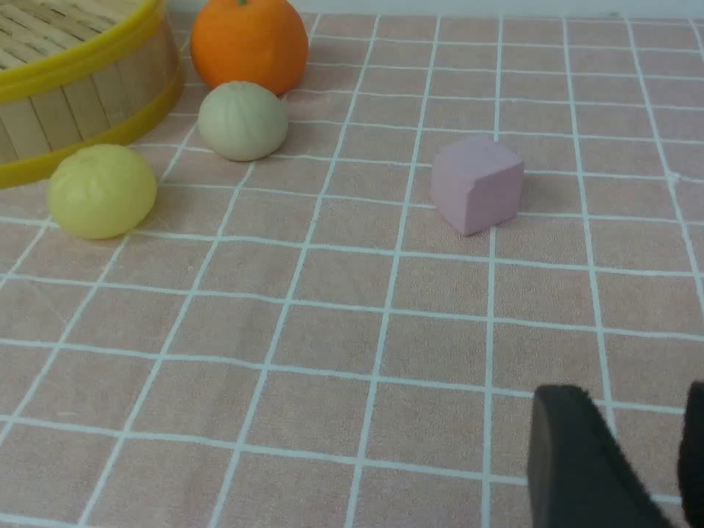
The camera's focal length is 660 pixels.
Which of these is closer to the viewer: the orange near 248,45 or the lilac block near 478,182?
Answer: lilac block
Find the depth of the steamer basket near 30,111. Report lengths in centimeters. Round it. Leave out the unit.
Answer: 38
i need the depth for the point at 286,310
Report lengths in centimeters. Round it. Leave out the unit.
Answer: 32
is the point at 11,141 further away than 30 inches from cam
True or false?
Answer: false
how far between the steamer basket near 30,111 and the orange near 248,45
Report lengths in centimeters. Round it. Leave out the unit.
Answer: 13
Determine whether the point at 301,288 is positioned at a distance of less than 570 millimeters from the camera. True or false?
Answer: true
